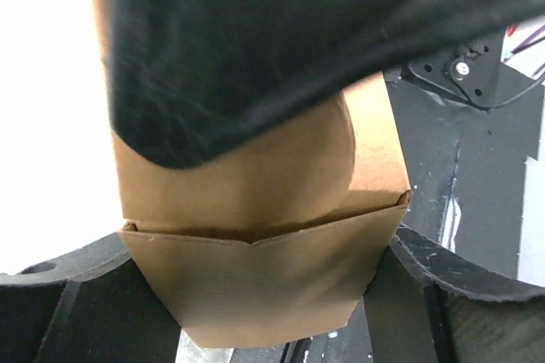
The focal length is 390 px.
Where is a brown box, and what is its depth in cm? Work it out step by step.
Position in the image: (260, 243)
Opposite edges: (133, 256), (408, 189)
Apparent span = sqrt((408 - 133)^2 + (256 - 189)^2) = 283 px
Real span ≈ 6.0 cm
Depth = focal length * real span / apparent span = 390 * 6.0 / 283 = 8.3 cm
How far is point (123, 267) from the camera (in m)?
0.080
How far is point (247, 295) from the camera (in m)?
0.102
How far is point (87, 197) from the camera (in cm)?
19.0
